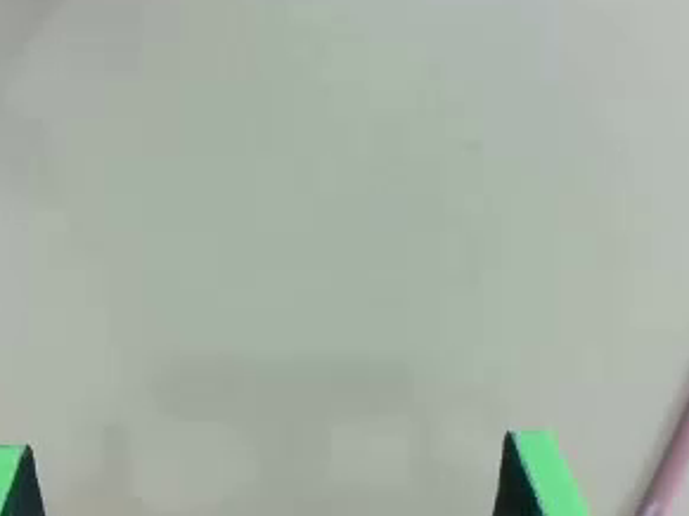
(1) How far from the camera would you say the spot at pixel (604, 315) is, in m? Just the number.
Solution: 0.299
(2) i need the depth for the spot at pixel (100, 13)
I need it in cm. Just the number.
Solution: 26.4
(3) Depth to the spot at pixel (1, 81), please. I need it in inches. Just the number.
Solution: 10.0
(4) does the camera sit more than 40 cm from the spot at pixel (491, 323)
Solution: No.
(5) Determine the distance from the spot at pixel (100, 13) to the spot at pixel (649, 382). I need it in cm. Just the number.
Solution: 23.2
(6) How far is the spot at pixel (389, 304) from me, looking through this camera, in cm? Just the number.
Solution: 27.9
